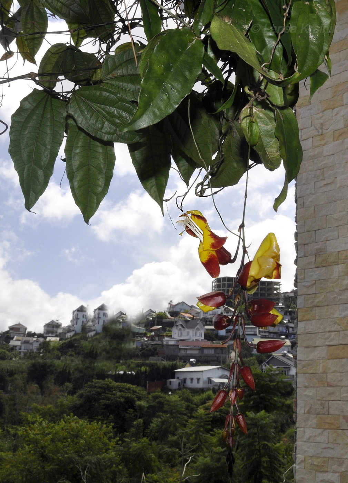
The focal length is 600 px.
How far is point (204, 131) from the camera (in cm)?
75.1
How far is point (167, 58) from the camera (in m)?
0.580
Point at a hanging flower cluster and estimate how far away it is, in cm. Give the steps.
Pixel: (240, 313)
Edges: (200, 212), (230, 475)
Apparent span = sqrt((230 - 200)^2 + (475 - 212)^2) = 265 px
Actual span: about 31.9 cm
Distance from the camera = focal length * actual span / apparent span = 600 * 31.9 / 265 = 72.2 cm
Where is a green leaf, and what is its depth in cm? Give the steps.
Pixel: (37, 142)
Edges: (28, 209), (42, 90)
Apparent span = sqrt((42 - 28)^2 + (209 - 90)^2) = 120 px
Actual span: about 14.7 cm
Distance from the camera = focal length * actual span / apparent span = 600 * 14.7 / 120 = 73.5 cm
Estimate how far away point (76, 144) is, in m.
0.758
